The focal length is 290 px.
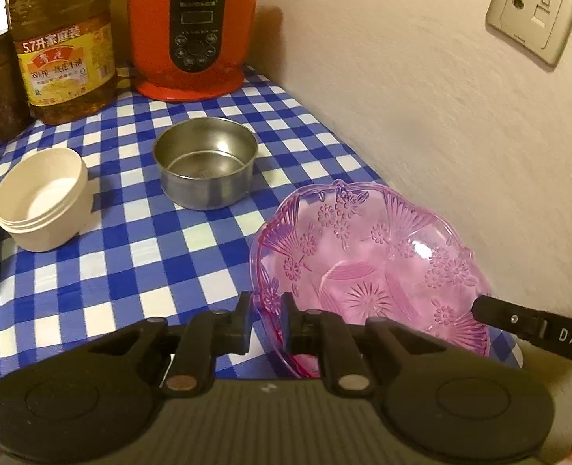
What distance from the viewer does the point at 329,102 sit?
1.401 feet

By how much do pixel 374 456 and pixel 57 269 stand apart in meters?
0.294

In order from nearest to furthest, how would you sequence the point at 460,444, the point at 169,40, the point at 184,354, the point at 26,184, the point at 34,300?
the point at 460,444, the point at 184,354, the point at 34,300, the point at 26,184, the point at 169,40

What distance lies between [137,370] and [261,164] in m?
0.318

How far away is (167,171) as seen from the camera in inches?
10.05

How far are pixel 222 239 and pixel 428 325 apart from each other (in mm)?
198

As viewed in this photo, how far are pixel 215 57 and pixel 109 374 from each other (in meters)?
0.437

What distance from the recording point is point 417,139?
321 mm

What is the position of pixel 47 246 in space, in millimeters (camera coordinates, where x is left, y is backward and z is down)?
(232, -218, 15)

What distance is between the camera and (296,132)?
41.4cm

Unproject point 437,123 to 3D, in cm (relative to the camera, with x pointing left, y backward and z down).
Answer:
(-17.5, -28.9, -12.3)

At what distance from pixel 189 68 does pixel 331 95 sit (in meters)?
0.219

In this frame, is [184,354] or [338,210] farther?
[338,210]

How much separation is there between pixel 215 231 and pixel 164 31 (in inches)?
11.69

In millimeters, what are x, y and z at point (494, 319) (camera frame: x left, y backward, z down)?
(-131, -144, 54)

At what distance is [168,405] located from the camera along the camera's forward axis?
50 mm

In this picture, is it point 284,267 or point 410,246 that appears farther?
point 410,246

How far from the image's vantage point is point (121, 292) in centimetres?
22.2

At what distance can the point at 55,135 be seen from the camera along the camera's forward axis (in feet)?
1.075

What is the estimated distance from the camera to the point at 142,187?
299mm

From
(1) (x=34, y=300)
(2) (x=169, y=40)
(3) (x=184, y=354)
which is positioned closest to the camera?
(3) (x=184, y=354)

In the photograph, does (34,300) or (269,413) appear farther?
(34,300)

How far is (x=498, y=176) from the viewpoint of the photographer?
0.244 metres
